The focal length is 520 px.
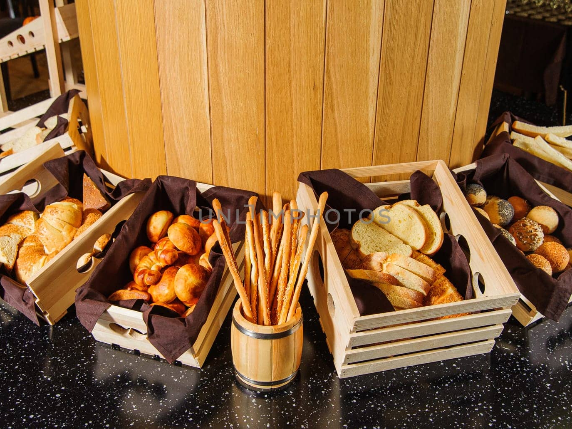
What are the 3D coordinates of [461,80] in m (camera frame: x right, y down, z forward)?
(0.48, -0.36, 1.41)

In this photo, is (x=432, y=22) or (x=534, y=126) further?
(x=534, y=126)

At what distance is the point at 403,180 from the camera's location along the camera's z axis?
4.90 ft

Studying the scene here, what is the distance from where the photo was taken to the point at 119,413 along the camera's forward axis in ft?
3.48

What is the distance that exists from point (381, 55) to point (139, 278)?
2.60 feet

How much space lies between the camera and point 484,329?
1156mm

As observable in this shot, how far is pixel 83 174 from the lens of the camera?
4.97 ft

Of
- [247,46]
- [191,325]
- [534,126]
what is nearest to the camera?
[191,325]

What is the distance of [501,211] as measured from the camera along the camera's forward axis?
1.40 meters

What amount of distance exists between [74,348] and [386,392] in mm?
711

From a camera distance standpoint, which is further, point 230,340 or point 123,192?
point 123,192

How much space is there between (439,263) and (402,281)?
20cm

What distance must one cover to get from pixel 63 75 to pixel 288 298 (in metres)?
1.63

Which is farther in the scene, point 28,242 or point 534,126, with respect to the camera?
point 534,126

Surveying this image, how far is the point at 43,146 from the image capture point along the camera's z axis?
1.54 m

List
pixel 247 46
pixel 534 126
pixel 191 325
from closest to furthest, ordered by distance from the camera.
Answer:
1. pixel 191 325
2. pixel 247 46
3. pixel 534 126

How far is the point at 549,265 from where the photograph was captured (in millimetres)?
1266

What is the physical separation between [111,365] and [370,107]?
34.9 inches

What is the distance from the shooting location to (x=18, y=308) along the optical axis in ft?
4.08

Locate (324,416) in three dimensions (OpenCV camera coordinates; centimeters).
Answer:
(8, 41, 107)

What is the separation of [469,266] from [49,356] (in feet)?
3.28

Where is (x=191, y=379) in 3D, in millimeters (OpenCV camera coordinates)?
(-204, 356, 1137)

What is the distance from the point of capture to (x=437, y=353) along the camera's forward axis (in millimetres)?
1162
